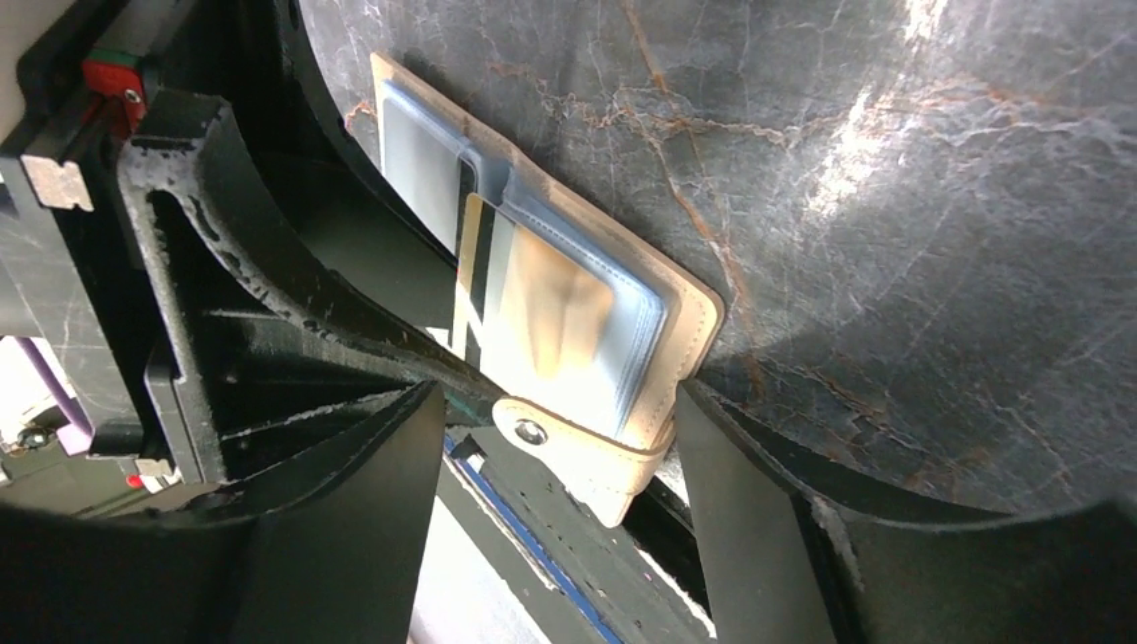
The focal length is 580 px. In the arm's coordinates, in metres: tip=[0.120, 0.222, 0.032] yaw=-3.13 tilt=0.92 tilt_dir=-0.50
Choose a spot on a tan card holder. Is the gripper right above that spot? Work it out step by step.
Tan card holder: pixel (558, 274)
Going straight down, the gripper lands at: (594, 374)
Offset right in the picture ≈ -0.016 m
Offset up in the picture ≈ 0.024 m
Picture right, in the arm's axes = (cos(yaw), sin(yaw)) = (cos(-3.13), sin(-3.13)) = (-1.000, -0.012)
Picture up, in the arm's axes = (-sin(yaw), cos(yaw)) = (0.012, -1.000)
Move = offset right * picture right + offset up * picture up = -0.016 * (-1.000, -0.012) + 0.024 * (0.012, -1.000) = (0.016, -0.024) m
New position = tip + move = (0.120, 0.222) + (0.016, -0.024) = (0.136, 0.198) m
Length of the move = sqrt(0.016^2 + (-0.024)^2) = 0.029 m
Lined up (within 0.02 m)? 0.029 >= 0.02, so no
